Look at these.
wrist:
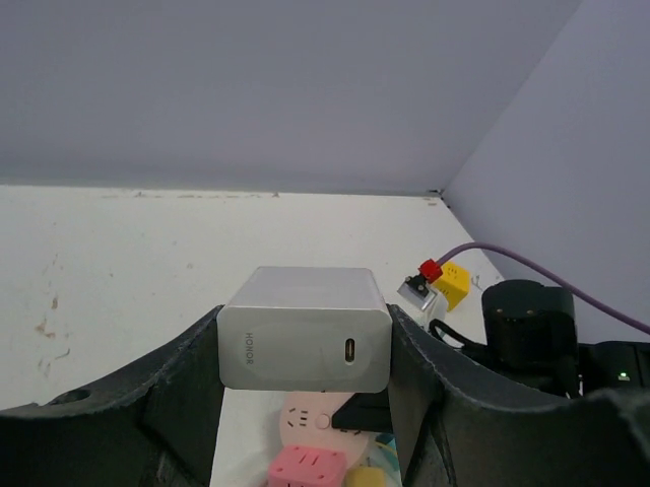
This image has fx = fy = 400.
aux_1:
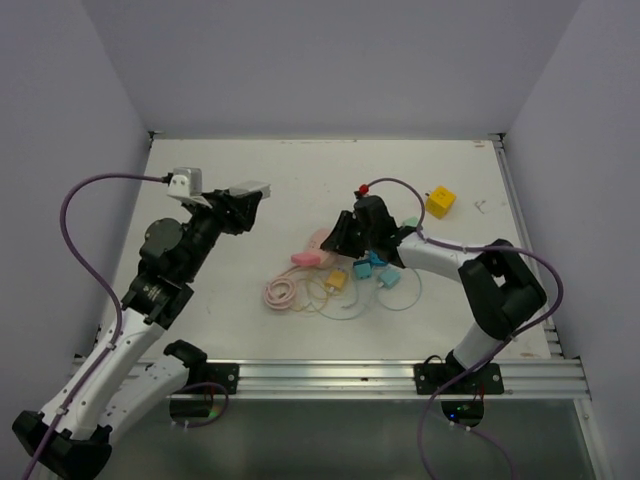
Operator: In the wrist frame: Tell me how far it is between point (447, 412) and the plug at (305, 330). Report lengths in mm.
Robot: 57 millimeters
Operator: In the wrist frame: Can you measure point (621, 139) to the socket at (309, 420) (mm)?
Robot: 725 millimeters
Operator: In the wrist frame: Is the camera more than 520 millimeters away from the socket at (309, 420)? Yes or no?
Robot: no
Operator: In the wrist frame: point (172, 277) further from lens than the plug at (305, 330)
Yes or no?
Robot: yes
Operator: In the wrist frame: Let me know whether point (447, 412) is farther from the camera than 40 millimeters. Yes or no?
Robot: yes
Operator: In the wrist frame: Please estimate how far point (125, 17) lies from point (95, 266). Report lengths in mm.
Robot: 304 millimeters
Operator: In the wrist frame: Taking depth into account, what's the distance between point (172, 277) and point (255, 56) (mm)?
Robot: 334 millimeters
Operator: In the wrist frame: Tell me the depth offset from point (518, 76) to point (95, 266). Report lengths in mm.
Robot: -328 millimeters
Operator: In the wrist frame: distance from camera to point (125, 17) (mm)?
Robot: 468 millimeters
